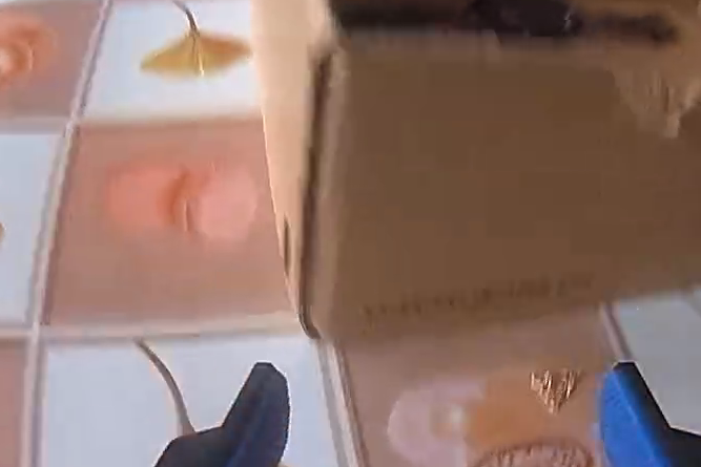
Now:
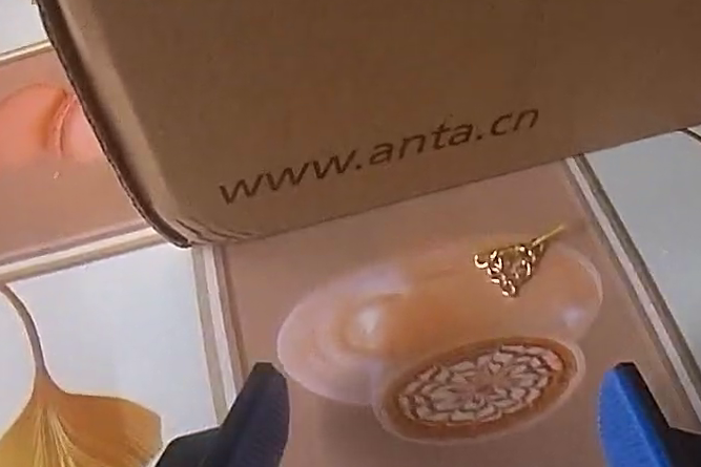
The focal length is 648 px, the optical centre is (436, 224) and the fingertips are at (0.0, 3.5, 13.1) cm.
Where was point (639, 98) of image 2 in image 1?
[662, 269]
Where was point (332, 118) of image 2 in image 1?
[464, 276]
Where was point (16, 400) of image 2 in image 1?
[158, 447]
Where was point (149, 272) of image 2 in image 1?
[282, 356]
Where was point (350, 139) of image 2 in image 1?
[465, 286]
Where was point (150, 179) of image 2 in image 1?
[321, 299]
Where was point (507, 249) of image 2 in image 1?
[555, 373]
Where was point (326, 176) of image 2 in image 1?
[440, 309]
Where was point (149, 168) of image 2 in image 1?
[324, 292]
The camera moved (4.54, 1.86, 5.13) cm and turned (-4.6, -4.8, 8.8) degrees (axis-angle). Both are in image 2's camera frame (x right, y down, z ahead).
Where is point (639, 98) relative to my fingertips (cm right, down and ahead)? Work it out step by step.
Same point in image 1: (662, 269)
Lens distortion: small
Corrected for the turn = (662, 269) rotated by (4.6, 4.8, -8.8) degrees = (725, 177)
Parallax in x = 725 − 639 = 86 px
Pixels from centre = 725 − 436 = 289 px
Depth = (focal length × move right − pixels from centre × move ahead) ÷ parallax = (648 × 4.54 − 289 × 5.13) ÷ 86 = (2941.92 − 1482.57) ÷ 86 = 1459.35 ÷ 86 = 17.0 cm
Right of the camera ≈ 5.6 cm
Down from the camera ≈ -3.5 cm
Offset = (right, down, depth) − fingertips = (5.6, -3.5, 17.0) − (0.0, 3.5, 13.1) = (5.6, -7.0, 3.9) cm
Between the fingers? no
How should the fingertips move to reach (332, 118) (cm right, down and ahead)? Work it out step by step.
Same point in image 1: (464, 276)
Lens distortion: small
Corrected for the turn = (464, 276) rotated by (4.6, 4.8, -8.8) degrees = (522, 215)
Parallax in x = 522 − 332 = 190 px
Pixels from centre = 522 − 436 = 86 px
Depth = (focal length × move right − pixels from centre × move ahead) ÷ parallax = (648 × 4.54 − 86 × 5.13) ÷ 190 = (2941.92 − 441.18) ÷ 190 = 2500.74 ÷ 190 = 13.2 cm
Right of the camera = (x − centre x) × depth ÷ focal length = (332 − 436) × 13.2 ÷ 648 = -2.1 cm
Down from the camera = (y − centre y) × depth ÷ focal length = (118 − 224) × 13.2 ÷ 648 = -2.2 cm
Offset = (right, down, depth) − fingertips = (-2.1, -2.2, 13.2) − (0.0, 3.5, 13.1) = (-2.1, -5.7, 0.1) cm
Between the fingers? no
